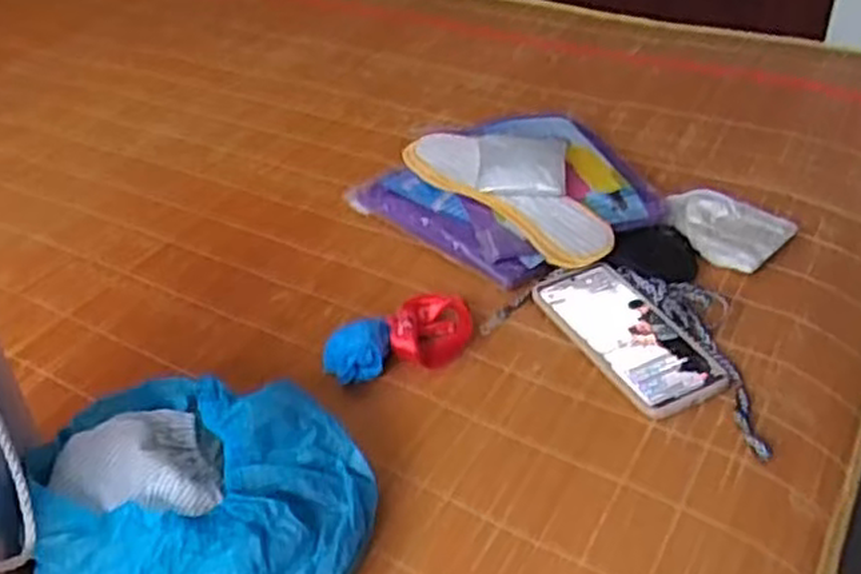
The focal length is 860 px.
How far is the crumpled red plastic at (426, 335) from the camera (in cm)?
71.3
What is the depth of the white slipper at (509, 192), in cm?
83.1
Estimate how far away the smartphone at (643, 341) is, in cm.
71.4
